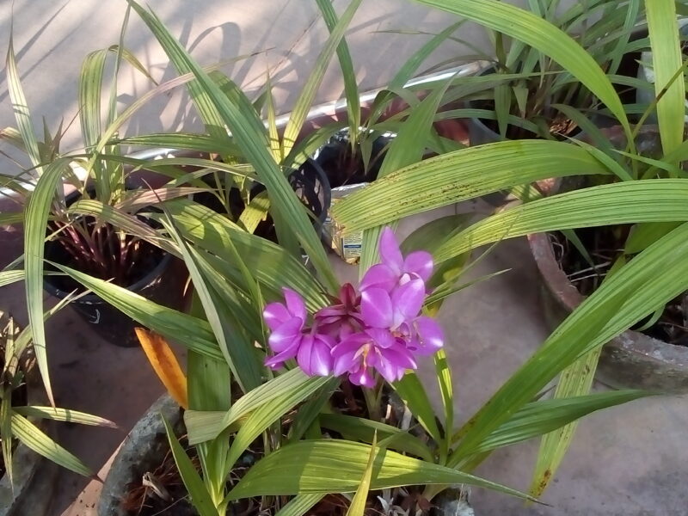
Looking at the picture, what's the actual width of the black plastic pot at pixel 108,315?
17.0cm
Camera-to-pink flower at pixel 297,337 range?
66.1cm
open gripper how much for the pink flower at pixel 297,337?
4.2cm
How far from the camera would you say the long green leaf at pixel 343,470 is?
74.1cm
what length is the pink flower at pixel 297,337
6.1cm
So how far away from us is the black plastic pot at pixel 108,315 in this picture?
115.5cm
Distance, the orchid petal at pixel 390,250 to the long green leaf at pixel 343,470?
19.1cm
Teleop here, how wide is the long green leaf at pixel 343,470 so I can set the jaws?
3.9cm
